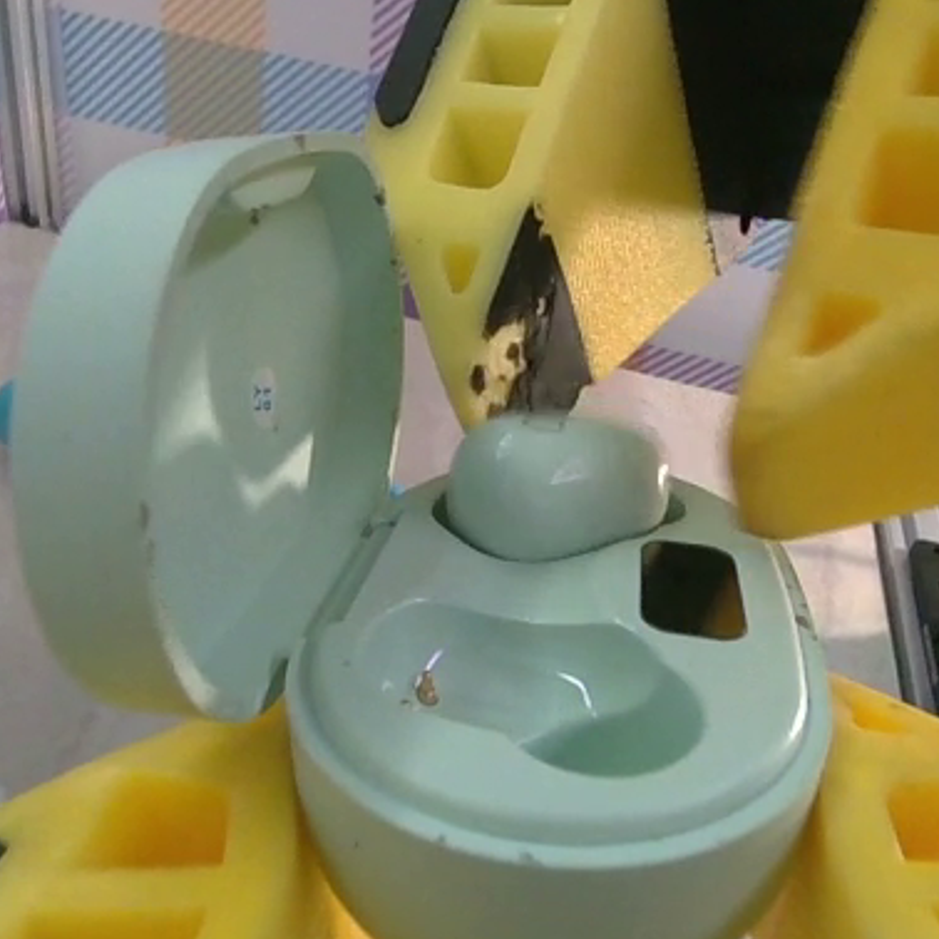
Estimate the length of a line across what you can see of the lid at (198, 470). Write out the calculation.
Physical size: about 3.9 cm
Edge pixels: (172, 710), (236, 140)
Size in the image = sqrt((236 - 172)^2 + (710 - 140)^2) = 574 px
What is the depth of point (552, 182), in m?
0.100
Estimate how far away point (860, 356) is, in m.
0.074
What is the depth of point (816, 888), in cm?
6.3
